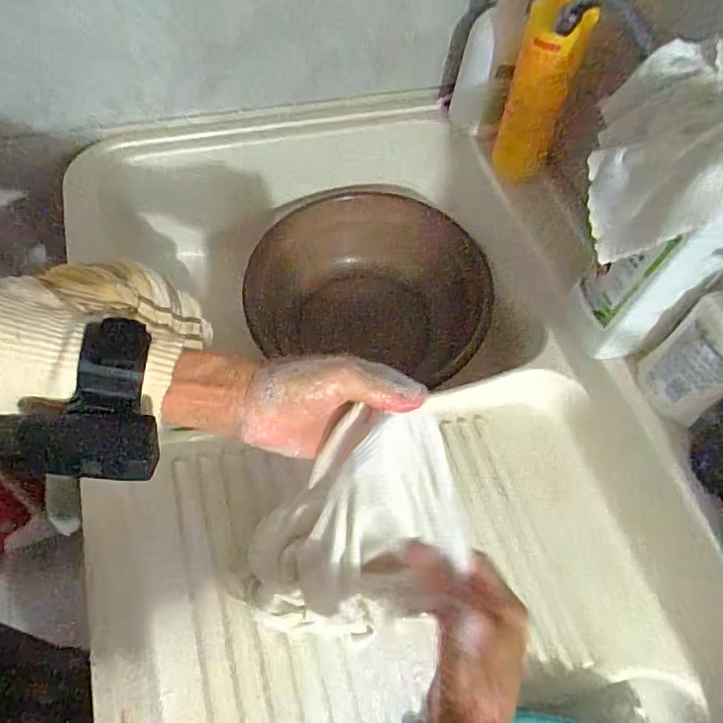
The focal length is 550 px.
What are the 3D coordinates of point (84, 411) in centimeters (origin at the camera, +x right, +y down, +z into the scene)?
(-15.5, 2.8, 29.5)

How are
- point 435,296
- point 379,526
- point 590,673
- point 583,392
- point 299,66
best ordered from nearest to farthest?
point 379,526
point 590,673
point 583,392
point 299,66
point 435,296

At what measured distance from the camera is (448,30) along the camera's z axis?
2.353 feet

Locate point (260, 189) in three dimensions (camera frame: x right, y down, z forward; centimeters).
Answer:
(-14.0, -23.5, 75.5)

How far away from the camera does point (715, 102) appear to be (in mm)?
429

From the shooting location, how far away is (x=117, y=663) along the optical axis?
1.225ft

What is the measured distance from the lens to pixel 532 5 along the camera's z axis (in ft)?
1.972

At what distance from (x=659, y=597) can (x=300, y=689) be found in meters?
0.363

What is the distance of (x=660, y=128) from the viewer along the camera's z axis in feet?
1.502

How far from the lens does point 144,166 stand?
69.4 cm

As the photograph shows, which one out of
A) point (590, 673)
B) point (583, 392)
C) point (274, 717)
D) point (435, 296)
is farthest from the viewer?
point (435, 296)

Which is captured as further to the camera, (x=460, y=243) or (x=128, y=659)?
(x=460, y=243)

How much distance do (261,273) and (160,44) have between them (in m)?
0.295

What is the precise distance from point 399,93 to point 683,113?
0.405 m

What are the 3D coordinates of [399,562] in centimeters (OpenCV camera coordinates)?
(2.5, 13.7, 36.9)

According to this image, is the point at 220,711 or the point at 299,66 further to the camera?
the point at 299,66

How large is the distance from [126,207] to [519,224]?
20.33 inches

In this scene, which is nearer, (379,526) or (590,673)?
(379,526)

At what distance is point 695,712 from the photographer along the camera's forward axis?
1.628 ft

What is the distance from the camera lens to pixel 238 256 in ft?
2.603

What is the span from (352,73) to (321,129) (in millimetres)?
76

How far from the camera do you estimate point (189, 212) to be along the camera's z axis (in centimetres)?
74.4

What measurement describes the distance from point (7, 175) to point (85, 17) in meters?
0.212
